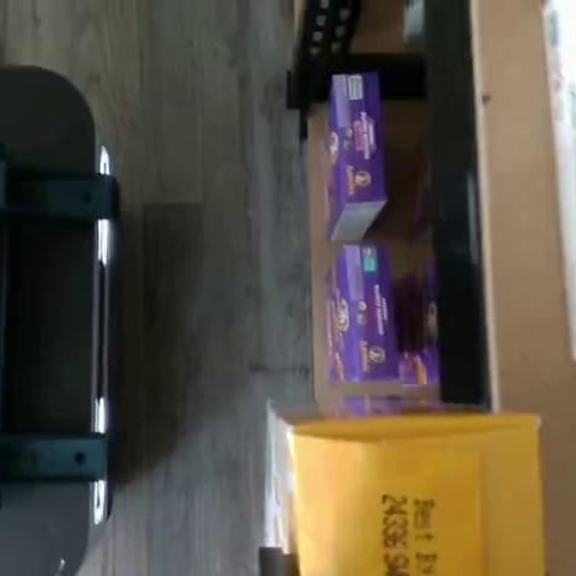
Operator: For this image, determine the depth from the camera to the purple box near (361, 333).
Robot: about 28.8 inches
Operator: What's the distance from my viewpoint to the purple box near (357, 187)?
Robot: about 29.5 inches
